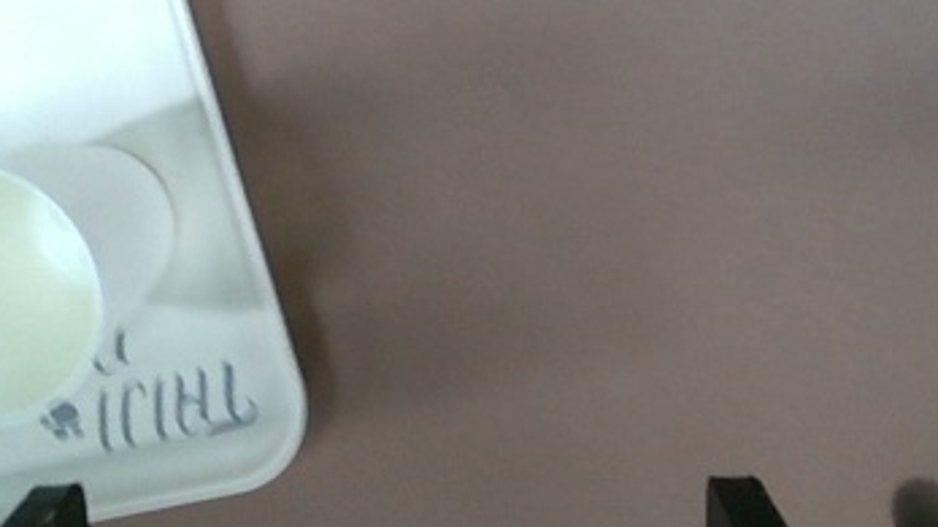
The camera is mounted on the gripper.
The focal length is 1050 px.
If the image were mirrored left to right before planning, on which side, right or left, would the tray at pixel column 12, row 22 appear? Right
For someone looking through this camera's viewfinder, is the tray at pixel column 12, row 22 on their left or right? Left
